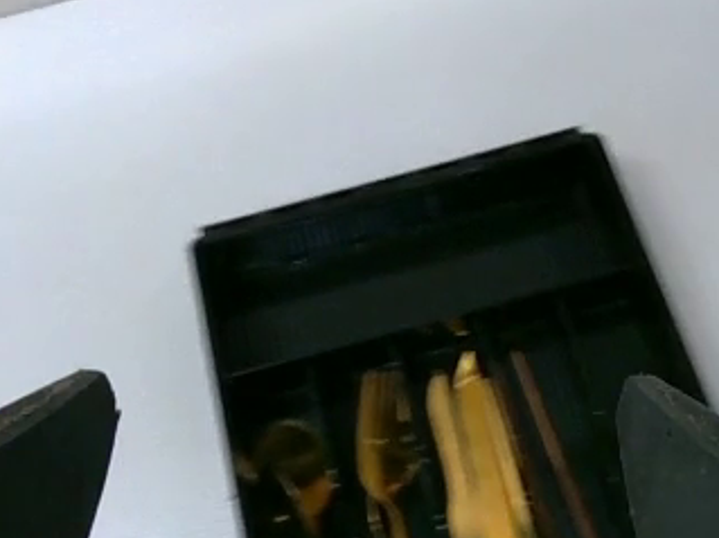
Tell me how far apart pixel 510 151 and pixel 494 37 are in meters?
0.129

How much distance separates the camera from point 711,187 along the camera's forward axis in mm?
483

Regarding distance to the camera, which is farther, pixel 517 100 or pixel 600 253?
pixel 517 100

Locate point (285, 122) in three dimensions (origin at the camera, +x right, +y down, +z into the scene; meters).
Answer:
(-0.044, -0.088, 0.535)

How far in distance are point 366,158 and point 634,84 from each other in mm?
165

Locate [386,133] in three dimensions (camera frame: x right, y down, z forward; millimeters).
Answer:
(16, -80, 523)

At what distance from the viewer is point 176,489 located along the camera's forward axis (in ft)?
1.470

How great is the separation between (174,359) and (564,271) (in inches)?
8.39

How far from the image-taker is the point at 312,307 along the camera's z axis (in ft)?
1.560

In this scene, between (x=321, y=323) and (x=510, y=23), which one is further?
(x=510, y=23)

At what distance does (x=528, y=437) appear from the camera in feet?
1.409

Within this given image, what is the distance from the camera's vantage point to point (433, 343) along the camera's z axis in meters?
0.443

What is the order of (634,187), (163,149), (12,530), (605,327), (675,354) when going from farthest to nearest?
(163,149)
(634,187)
(605,327)
(675,354)
(12,530)

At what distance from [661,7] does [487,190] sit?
0.184 m

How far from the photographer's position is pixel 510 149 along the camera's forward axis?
447 mm

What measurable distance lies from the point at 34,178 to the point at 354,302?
21.6 centimetres

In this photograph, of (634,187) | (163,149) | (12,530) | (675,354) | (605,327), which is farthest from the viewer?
(163,149)

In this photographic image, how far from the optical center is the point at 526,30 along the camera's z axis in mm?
544

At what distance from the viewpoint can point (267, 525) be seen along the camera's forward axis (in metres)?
0.412

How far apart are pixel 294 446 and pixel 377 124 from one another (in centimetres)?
20.3

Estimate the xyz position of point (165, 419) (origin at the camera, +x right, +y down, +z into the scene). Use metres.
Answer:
(-0.101, 0.079, 0.465)

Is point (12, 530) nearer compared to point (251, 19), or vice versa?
point (12, 530)

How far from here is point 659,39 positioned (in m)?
0.529
